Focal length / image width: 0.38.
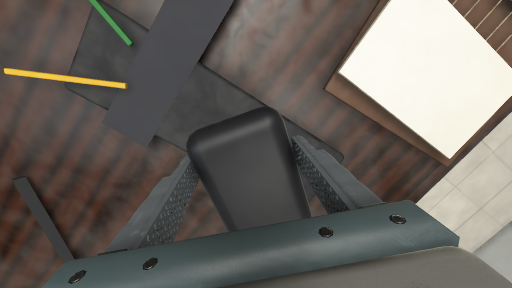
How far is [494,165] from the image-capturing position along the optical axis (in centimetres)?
132.7

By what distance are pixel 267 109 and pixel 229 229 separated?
0.12m

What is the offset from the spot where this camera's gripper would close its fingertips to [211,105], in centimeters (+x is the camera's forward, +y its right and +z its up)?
(12.0, -6.0, 7.3)

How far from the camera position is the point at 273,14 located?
0.31m

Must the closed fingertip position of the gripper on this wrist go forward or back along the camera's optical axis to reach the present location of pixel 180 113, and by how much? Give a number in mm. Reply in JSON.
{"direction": "forward", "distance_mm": 121}

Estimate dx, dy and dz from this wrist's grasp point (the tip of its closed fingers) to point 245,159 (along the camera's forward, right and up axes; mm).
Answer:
(-34, 2, -1)

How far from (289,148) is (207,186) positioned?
80mm

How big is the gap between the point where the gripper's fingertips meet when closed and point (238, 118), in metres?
0.05

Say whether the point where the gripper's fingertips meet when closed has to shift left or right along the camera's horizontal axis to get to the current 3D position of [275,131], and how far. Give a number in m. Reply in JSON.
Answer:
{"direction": "right", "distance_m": 0.026}

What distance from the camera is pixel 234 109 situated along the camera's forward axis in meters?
0.33

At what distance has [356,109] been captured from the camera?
13.95 inches

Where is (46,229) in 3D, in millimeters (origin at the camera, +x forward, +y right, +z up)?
(388, -393, -160)

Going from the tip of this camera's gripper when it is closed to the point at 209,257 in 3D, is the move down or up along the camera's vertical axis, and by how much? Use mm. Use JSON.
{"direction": "down", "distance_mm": 24}

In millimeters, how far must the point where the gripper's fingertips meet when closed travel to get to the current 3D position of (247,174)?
32

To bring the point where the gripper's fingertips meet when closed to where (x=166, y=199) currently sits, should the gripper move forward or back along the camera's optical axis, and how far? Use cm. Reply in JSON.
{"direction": "back", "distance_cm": 8.0}

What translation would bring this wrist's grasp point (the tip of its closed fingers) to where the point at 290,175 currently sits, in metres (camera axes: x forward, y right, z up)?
(-0.023, 0.041, -0.016)

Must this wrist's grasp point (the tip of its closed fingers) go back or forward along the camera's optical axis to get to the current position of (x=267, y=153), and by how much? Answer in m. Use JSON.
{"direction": "back", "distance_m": 0.034}

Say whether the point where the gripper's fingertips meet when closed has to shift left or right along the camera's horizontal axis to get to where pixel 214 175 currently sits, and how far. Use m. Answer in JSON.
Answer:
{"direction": "left", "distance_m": 0.025}

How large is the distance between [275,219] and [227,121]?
104mm

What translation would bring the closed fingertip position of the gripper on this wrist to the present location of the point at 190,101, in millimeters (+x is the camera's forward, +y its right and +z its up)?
(116, -92, 79)
